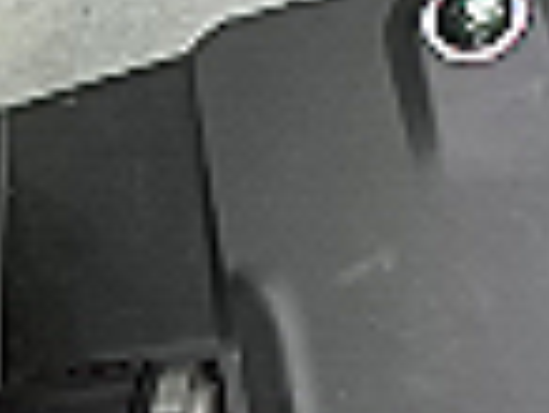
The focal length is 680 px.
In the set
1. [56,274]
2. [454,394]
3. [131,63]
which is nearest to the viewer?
[454,394]

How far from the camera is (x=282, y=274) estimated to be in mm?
465

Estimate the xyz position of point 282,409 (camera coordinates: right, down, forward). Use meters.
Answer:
(0.004, 0.131, 0.441)

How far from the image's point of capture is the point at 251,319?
1.506 ft

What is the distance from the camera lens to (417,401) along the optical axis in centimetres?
43.7

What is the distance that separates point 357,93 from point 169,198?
159 millimetres

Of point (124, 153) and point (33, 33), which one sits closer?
point (124, 153)

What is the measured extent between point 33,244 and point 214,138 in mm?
184

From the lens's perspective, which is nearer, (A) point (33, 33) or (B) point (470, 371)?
(B) point (470, 371)

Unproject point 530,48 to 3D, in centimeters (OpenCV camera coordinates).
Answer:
(14.6, -9.2, 44.7)

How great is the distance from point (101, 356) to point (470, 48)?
12.74 inches

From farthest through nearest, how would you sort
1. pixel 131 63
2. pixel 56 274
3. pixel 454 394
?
pixel 131 63
pixel 56 274
pixel 454 394

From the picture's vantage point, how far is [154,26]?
0.787 m

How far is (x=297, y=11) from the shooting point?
1.621 feet

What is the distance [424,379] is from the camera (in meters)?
0.440

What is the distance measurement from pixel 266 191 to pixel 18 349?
24.3cm

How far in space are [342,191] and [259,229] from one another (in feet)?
0.195

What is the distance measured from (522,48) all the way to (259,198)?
0.179 metres

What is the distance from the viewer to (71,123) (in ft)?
1.872

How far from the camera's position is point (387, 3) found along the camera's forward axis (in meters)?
0.485

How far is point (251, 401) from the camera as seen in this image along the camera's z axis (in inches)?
17.48

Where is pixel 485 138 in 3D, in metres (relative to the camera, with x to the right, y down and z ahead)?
(0.126, -0.041, 0.461)

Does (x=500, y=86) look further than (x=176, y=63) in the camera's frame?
No
